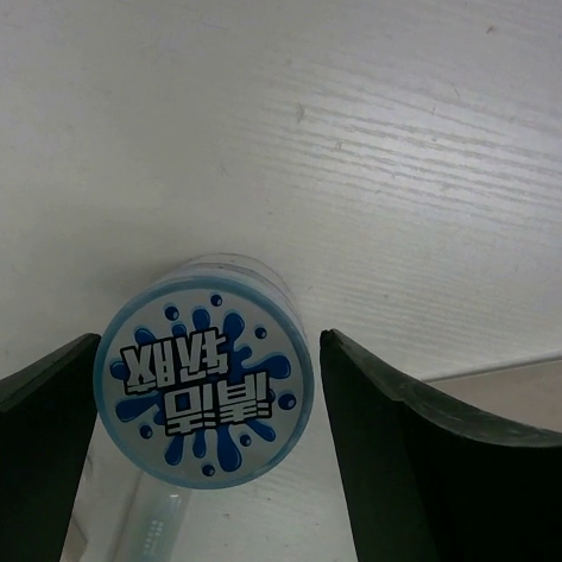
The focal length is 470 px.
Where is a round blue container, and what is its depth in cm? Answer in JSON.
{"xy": [203, 368], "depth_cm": 13.5}
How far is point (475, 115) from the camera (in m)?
0.185
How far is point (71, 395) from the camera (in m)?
0.119
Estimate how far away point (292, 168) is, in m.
0.193
